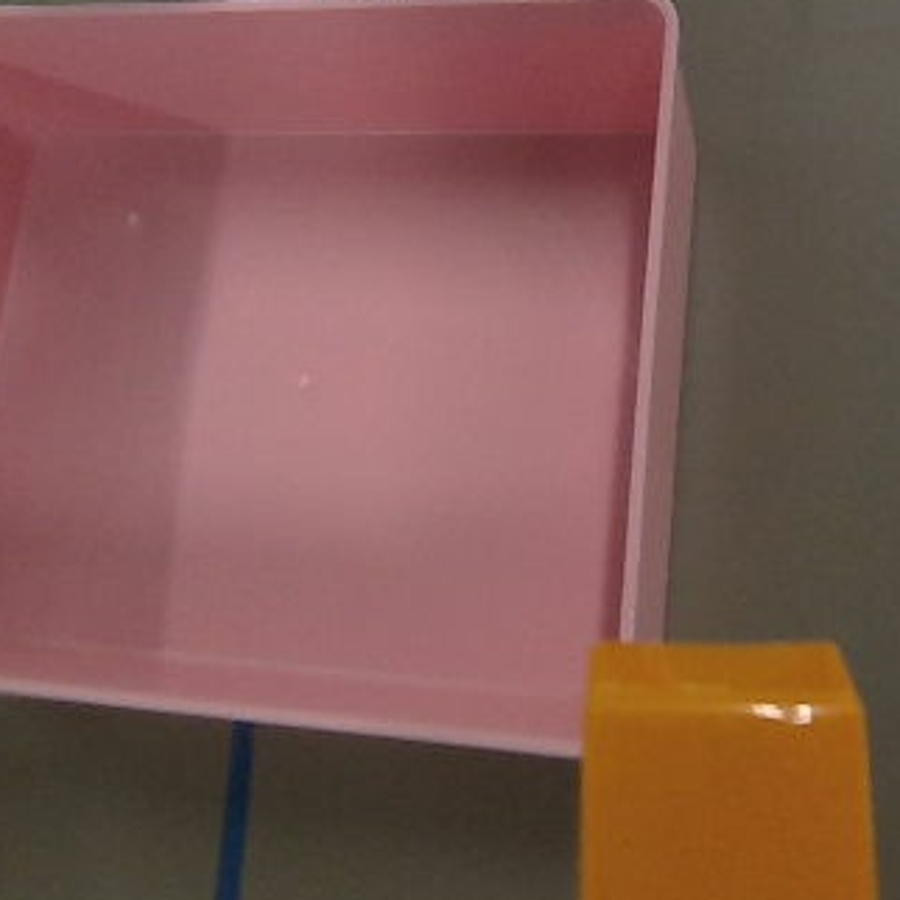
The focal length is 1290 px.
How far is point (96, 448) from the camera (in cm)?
53.8
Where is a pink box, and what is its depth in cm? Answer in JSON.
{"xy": [230, 373], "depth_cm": 53.3}
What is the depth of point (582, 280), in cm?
51.0
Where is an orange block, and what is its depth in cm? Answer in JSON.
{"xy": [728, 792], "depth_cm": 14.2}
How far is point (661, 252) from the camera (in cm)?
40.5
